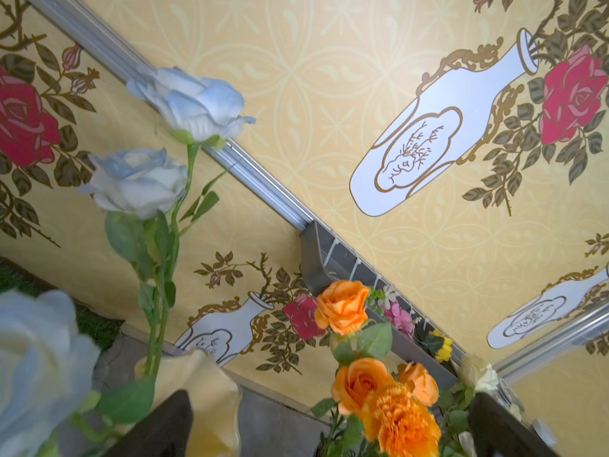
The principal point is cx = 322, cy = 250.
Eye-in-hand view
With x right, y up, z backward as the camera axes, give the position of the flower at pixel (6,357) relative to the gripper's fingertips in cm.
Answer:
(-12.6, 1.0, -1.6)
